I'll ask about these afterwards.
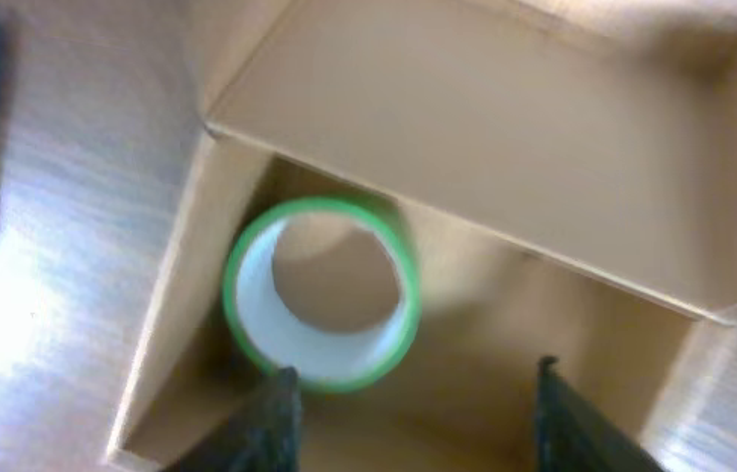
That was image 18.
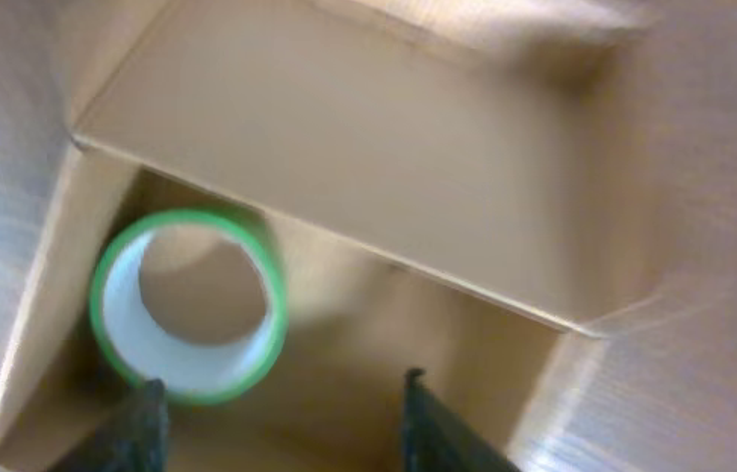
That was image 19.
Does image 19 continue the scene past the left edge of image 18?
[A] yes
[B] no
[B] no
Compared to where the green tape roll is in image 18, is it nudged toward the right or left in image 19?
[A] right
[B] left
[B] left
